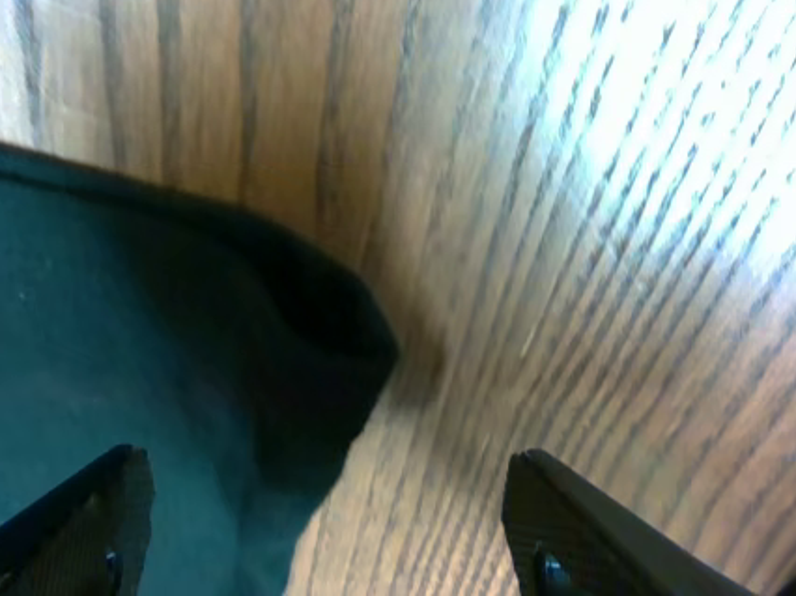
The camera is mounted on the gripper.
(1) on the wrist cam picture how far up or down is the fabric at 15,312 from where the fingers aim
Solution: up: 1.9 cm
(2) How far left or right of the fingertips is the fabric at 15,312?
Solution: left: 5.4 cm
(3) how far do I still have to push forward to be even with the fabric at 15,312
Solution: ~1.9 cm
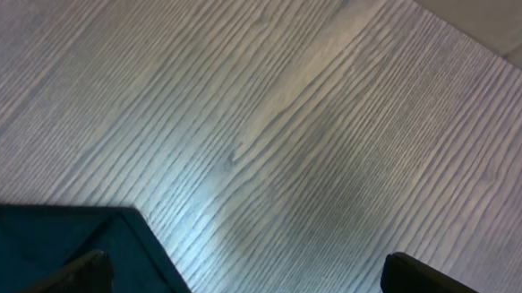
(4) How far left or right of the fingertips is the black cloth at 23,240?
Solution: left: 21.4 cm
(5) how far do I still have to push forward to be even with the black cloth at 23,240
Solution: ~14.4 cm
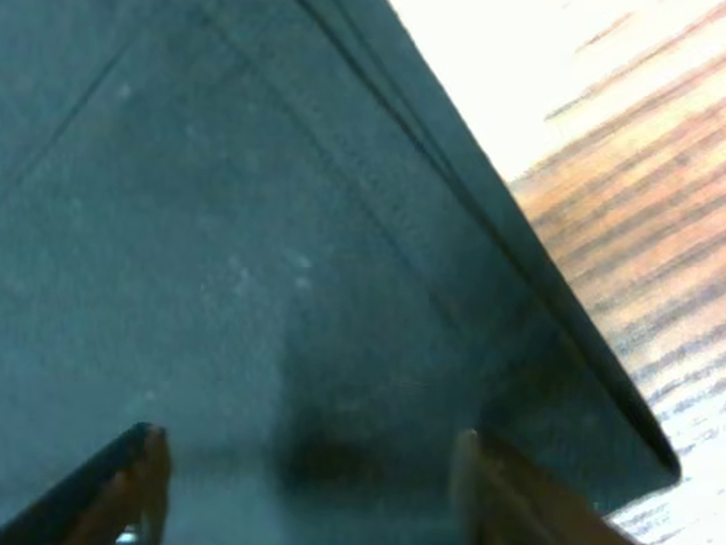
(6) How far left or right of the fingertips is the fabric at 130,203?
Solution: left: 4.8 cm
(7) how far do I still have to push forward to be even with the fabric at 130,203
Solution: ~7.3 cm
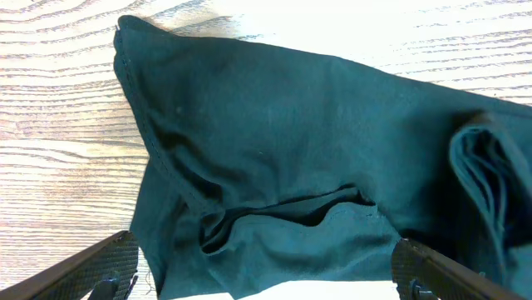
(8) How far left or right of the fingertips is the cloth at 324,157?
Solution: right: 4.4 cm
(9) how far do I still have to push forward to be even with the cloth at 324,157
Solution: ~11.1 cm
